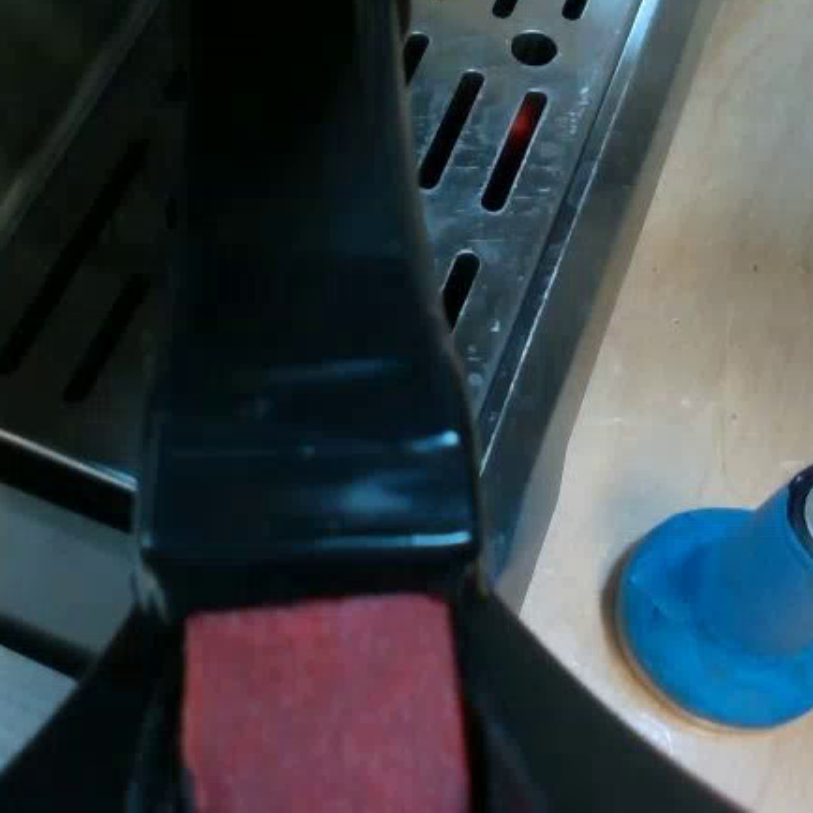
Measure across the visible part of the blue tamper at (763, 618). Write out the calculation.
Actual size ≈ 4.8 cm
Edge pixels: (724, 509), (799, 717)
Apparent size = √((799 − 724)² + (717 − 509)²) = 221 px
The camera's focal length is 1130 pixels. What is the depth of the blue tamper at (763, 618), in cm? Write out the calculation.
Depth = focal length × actual size / apparent size = 1130 × 4.8 / 221 = 24.5 cm
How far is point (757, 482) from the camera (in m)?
0.285
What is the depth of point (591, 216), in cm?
25.4
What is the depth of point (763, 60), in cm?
35.0
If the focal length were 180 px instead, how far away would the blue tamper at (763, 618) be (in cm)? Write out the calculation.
Depth = focal length × actual size / apparent size = 180 × 4.8 / 221 = 3.9 cm
